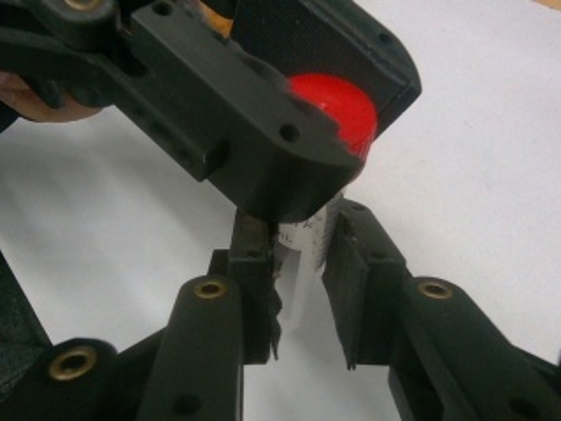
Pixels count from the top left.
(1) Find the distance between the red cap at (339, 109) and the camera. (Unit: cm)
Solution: It's 7.6 cm away.
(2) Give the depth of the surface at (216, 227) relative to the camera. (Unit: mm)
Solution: Close to 230 mm.
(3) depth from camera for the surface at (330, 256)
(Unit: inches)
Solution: Close to 3.8 in.
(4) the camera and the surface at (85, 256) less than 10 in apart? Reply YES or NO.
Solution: YES
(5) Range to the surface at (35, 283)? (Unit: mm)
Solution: It's roughly 204 mm from the lens.
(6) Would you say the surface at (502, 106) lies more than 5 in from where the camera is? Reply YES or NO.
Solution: YES
